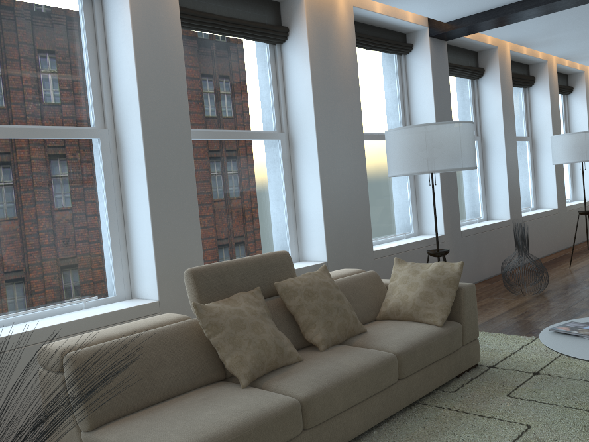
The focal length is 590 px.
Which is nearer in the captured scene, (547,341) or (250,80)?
(547,341)

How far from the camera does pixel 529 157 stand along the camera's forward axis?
942cm

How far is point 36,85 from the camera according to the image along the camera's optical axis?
3.67m

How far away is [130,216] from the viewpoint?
399cm

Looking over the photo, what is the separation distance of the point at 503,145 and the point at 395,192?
2327 mm

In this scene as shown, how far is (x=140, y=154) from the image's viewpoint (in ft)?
12.6

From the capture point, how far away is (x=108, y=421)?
2.53 metres

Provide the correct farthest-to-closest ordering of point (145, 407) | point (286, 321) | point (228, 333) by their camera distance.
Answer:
point (286, 321), point (228, 333), point (145, 407)

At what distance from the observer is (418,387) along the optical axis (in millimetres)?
3400

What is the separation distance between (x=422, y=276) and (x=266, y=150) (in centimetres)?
187

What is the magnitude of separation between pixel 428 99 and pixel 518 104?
11.0 ft

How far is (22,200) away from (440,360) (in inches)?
107

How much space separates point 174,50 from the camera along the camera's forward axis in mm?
4004

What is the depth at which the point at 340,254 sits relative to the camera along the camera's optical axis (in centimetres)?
526

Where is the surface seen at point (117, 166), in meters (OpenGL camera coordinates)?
(-1.22, 0.37, -4.03)

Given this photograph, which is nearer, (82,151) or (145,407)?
(145,407)

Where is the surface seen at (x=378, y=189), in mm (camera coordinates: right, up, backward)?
(903, 335, -6318)

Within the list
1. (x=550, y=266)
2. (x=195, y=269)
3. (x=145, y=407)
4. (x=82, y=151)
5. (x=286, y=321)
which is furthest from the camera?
(x=550, y=266)

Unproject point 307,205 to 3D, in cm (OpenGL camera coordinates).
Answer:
(12, 14, -522)

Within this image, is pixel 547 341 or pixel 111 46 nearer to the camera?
pixel 547 341

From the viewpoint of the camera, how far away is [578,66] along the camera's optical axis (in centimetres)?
1034

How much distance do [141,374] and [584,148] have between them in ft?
20.9

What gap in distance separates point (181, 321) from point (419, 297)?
1.58 m
